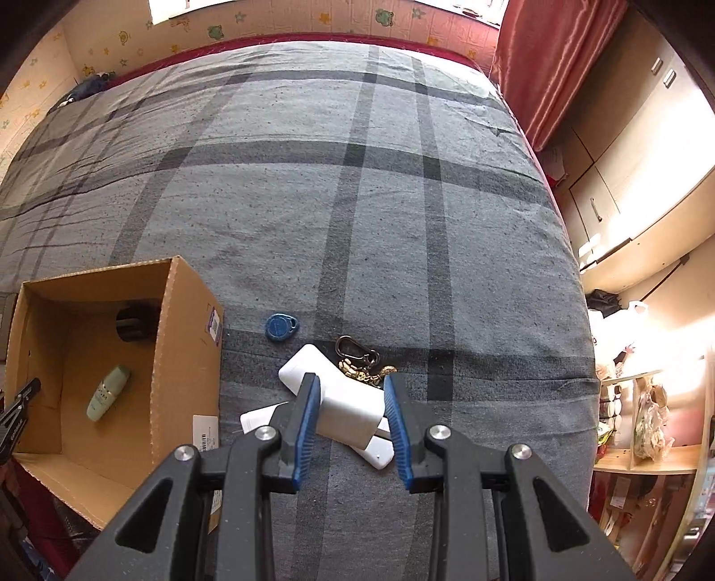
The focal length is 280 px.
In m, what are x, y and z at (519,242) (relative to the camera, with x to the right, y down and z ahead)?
(0.234, -0.095, 0.327)

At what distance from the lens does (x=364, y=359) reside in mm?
267

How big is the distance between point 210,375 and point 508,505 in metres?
0.24

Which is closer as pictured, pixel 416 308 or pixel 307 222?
pixel 416 308

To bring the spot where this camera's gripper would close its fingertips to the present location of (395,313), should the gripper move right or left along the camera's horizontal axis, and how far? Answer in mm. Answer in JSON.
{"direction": "right", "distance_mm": 43}

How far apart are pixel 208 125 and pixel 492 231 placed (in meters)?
0.52

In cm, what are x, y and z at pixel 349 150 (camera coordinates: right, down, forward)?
(-0.5, -23.9, 36.2)

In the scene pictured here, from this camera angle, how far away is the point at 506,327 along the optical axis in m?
0.28

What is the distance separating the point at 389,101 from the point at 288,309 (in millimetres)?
457

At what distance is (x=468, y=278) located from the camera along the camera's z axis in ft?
1.00

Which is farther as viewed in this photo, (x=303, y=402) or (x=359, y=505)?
(x=359, y=505)

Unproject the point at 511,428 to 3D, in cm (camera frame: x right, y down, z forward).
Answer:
(17.3, 12.9, 24.3)

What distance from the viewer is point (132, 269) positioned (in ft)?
0.53

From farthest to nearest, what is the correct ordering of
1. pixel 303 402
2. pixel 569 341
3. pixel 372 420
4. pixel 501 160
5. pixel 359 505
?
pixel 501 160
pixel 569 341
pixel 359 505
pixel 372 420
pixel 303 402

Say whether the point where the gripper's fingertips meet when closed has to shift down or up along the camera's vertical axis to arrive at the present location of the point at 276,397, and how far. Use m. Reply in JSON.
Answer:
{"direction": "down", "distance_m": 0.048}

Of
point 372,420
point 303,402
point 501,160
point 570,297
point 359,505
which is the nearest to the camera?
point 303,402

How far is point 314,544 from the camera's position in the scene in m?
0.20

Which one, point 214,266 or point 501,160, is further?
point 501,160

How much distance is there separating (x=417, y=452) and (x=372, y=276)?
23.9 cm

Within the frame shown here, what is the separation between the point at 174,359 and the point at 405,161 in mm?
385

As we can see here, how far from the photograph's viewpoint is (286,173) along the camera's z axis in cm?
34.0

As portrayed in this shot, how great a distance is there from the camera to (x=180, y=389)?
16.3cm

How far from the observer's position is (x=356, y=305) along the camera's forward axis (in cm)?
28.3

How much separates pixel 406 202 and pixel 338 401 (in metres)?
0.29

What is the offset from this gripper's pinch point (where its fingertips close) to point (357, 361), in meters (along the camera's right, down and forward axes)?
(0.003, 0.013, 0.137)

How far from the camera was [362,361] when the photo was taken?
26.6 centimetres

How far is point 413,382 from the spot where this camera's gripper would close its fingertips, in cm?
15.0
